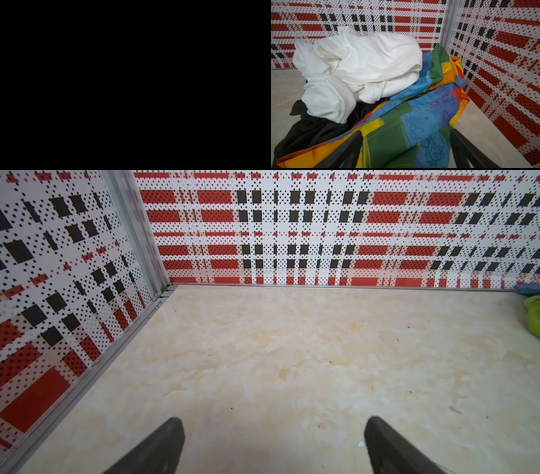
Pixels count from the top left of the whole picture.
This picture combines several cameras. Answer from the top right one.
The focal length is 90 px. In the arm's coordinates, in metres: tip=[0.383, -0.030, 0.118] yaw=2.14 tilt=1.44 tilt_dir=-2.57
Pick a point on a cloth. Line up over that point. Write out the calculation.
Cloth: at (402, 116)
Spot straight below the gripper: (405, 151)
Gap right in the image ≈ -0.005 m
Gap up in the image ≈ 0.042 m
Image right, in the arm's axes = (cos(yaw), sin(yaw)) = (cos(2.14), sin(2.14)) = (-0.539, 0.842)
Image up, in the arm's axes = (-sin(yaw), cos(yaw)) = (-0.842, -0.539)
Move = gap right × image right + gap up × image up = -0.005 × (-0.539, 0.842) + 0.042 × (-0.842, -0.539) = (-0.033, -0.027) m
Goal = tip + move = (0.383, -0.030) + (-0.033, -0.027) = (0.350, -0.057) m
Length of the move = √((-0.033)² + (-0.027)²) = 0.043 m
Lined up already (within 0.02 m)? 0.043 ≥ 0.02, so no
